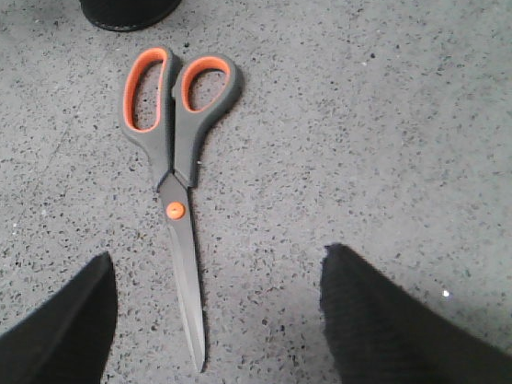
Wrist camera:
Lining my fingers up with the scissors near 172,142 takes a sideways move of 0.028 metres left.
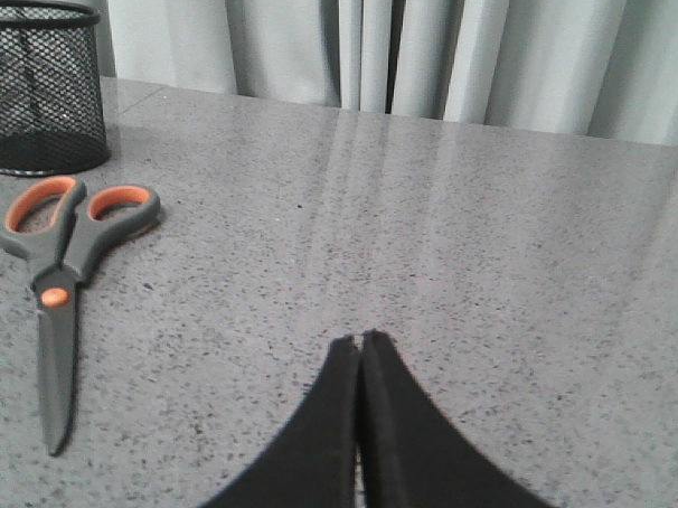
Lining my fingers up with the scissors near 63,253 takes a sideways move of 0.143 metres left.
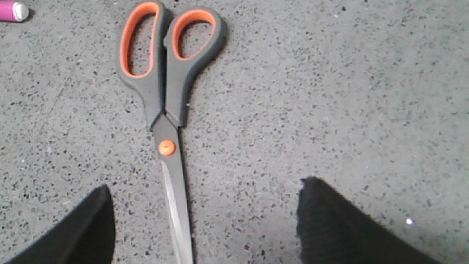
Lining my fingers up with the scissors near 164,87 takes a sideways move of 0.028 metres left.
